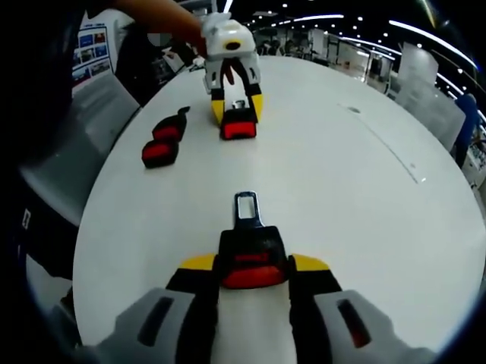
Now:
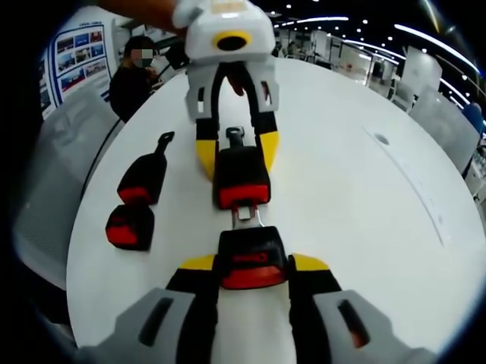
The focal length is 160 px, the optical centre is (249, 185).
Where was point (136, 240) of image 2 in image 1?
[168, 151]
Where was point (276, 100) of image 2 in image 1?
[259, 77]
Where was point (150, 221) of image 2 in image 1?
[178, 144]
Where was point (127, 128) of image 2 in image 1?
[147, 108]
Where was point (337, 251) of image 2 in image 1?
[306, 158]
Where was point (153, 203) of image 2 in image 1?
[179, 139]
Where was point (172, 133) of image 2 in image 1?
[188, 107]
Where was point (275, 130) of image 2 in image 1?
[260, 93]
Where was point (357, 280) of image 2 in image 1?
[325, 177]
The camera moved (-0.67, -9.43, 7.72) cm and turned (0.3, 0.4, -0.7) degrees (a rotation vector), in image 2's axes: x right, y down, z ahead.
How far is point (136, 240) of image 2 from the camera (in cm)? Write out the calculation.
Match in image 1: (168, 151)
Lens distortion: too large to triangulate
Depth by eye: about 10.9 cm
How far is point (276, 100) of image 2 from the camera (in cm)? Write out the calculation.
Match in image 1: (259, 77)
Lens distortion: too large to triangulate
Depth by eye: about 14.4 cm
